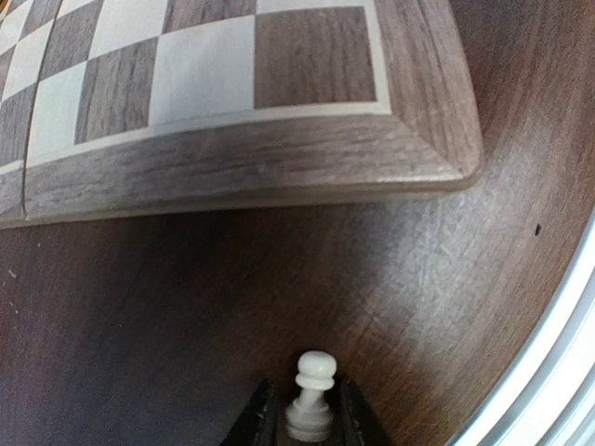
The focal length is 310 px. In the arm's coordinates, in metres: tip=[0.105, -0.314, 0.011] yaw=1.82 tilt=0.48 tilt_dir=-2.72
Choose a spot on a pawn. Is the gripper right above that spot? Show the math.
Pawn: pixel (309, 415)
Spot straight below the gripper: (309, 394)
Gap right in the picture ≈ 0.000 m
Gap up in the picture ≈ -0.008 m
Picture right, in the arm's axes = (cos(yaw), sin(yaw)) = (cos(1.82), sin(1.82)) = (-0.247, 0.969)
Picture up, in the arm's axes = (-sin(yaw), cos(yaw)) = (-0.969, -0.247)
Move = gap right × picture right + gap up × picture up = 0.000 × (-0.247, 0.969) + (-0.008) × (-0.969, -0.247) = (0.008, 0.002) m
Target = tip + move = (0.105, -0.314) + (0.008, 0.002) = (0.113, -0.312) m
Distance to move = √(0.008² + 0.002²) = 0.008 m
Lined up (within 0.02 m)? 0.008 < 0.02, so yes
